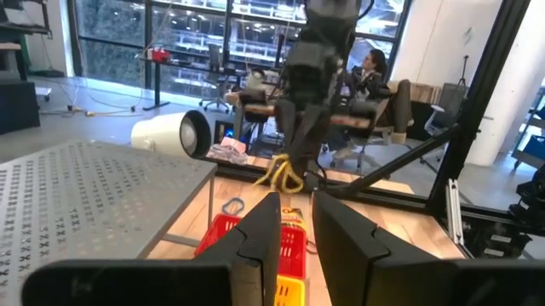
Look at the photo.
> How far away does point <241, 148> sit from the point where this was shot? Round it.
Roughly 78 centimetres.
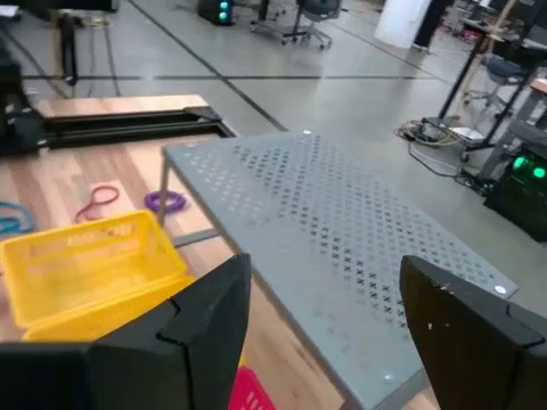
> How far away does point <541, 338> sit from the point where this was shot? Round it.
Roughly 6 centimetres.
